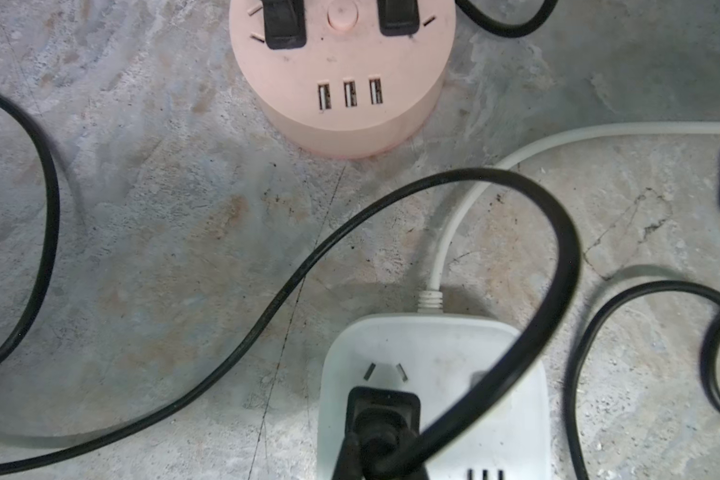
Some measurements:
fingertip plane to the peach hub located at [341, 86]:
10.2 cm
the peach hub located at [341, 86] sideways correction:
1.7 cm left
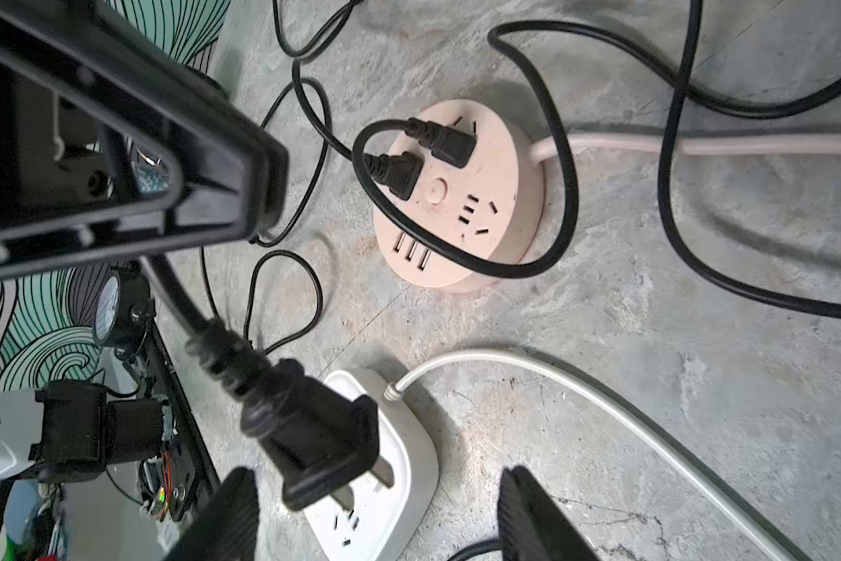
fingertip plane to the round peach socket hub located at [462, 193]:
18.1 cm
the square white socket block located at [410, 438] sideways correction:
2.4 cm right
